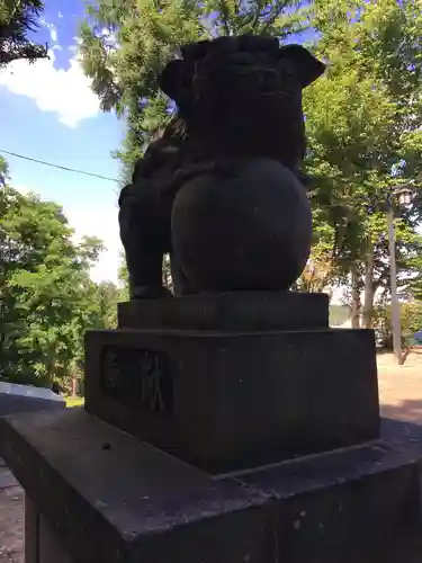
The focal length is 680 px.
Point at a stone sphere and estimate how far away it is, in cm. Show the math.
Position in the image: (242, 228)
Edge pixels: (173, 249), (308, 206)
Size in the image = sqrt((308 - 173)**2 + (249 - 206)**2) = 142 px
Actual size ~ 49.2 cm
Depth = focal length * actual size / size in the image = 680 * 49.2 / 142 = 235.6 cm
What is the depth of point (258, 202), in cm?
234.8
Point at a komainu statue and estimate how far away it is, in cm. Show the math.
Position in the image: (223, 172)
Edge pixels: (191, 292), (259, 37)
Size in the image = sqrt((259 - 191)**2 + (292 - 37)**2) = 264 px
Actual size ~ 93.7 cm
Depth = focal length * actual size / size in the image = 680 * 93.7 / 264 = 241.3 cm
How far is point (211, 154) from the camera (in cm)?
248.4
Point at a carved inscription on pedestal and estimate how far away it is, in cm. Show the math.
Position in the image: (137, 378)
Edge pixels: (101, 356), (172, 400)
Size in the image = sqrt((172 - 101)**2 + (400 - 356)**2) = 84 px
Actual size ~ 30.3 cm
Depth = focal length * actual size / size in the image = 680 * 30.3 / 84 = 245.3 cm
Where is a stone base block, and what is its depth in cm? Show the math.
Position in the image: (236, 391)
Edge pixels: (86, 384), (376, 398)
Size in the image = sqrt((376 - 86)**2 + (398 - 384)**2) = 290 px
Actual size ~ 94.2 cm
Depth = focal length * actual size / size in the image = 680 * 94.2 / 290 = 220.9 cm
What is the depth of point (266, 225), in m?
2.344
